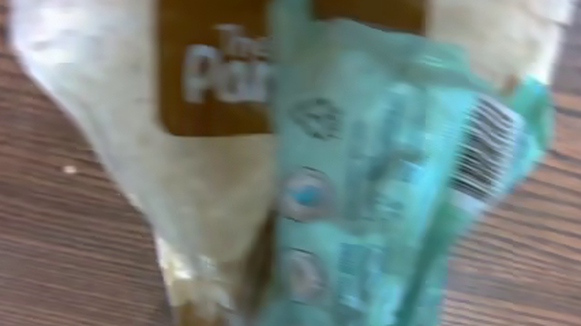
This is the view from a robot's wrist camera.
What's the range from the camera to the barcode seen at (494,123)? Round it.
0.11 m
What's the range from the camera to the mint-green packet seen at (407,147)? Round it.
0.10 m
